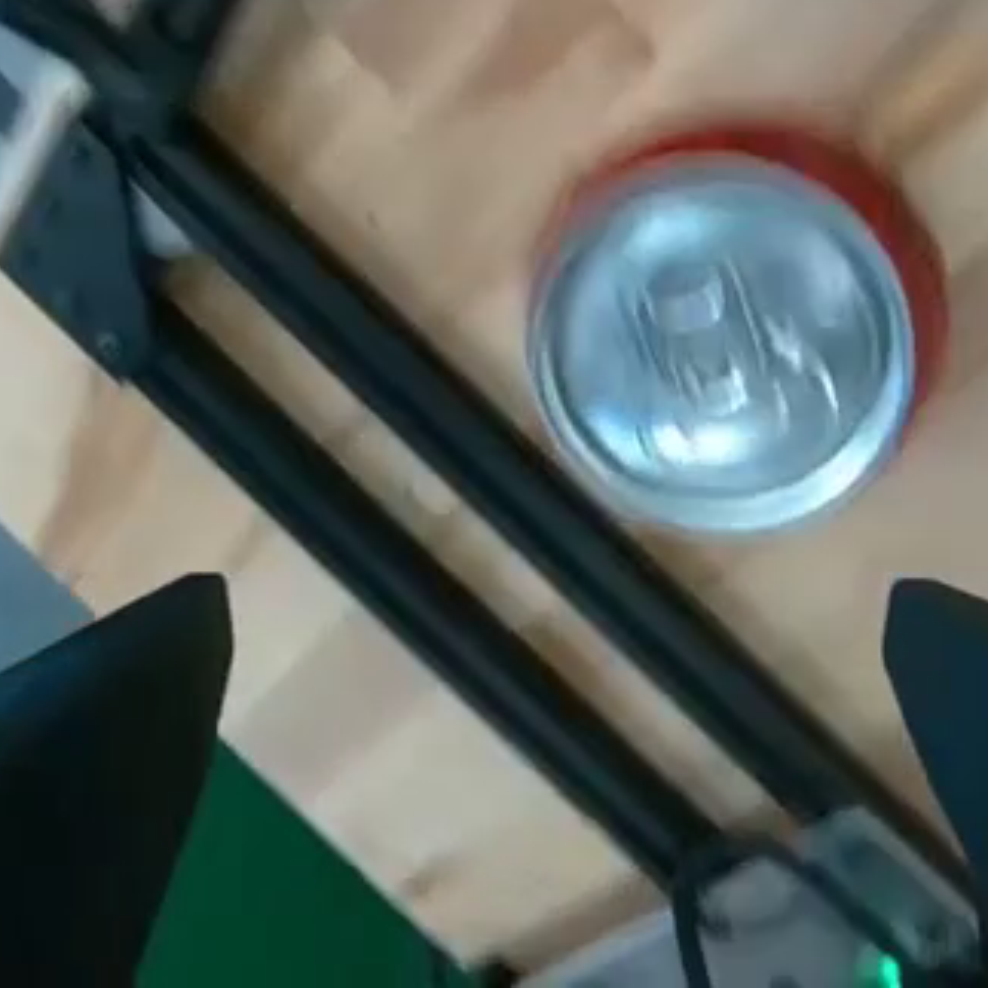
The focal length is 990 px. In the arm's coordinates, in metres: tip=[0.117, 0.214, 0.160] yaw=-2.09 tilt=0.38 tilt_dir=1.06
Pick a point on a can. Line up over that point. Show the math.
Can: pixel (738, 301)
Spot straight below the gripper: (640, 494)
Gap right in the picture ≈ 0.011 m
Gap up in the picture ≈ 0.029 m
Picture right, in the arm's axes = (cos(yaw), sin(yaw)) = (cos(-2.09), sin(-2.09)) = (-0.496, -0.868)
Picture up, in the arm's axes = (-sin(yaw), cos(yaw)) = (0.868, -0.496)
Move = gap right * picture right + gap up * picture up = 0.011 * (-0.496, -0.868) + 0.029 * (0.868, -0.496) = (0.020, -0.024) m
Goal = tip + move = (0.117, 0.214) + (0.020, -0.024) = (0.137, 0.190) m
Length of the move = sqrt(0.020^2 + (-0.024)^2) = 0.031 m
Already lined up (within 0.02 m)? 0.031 >= 0.02, so no
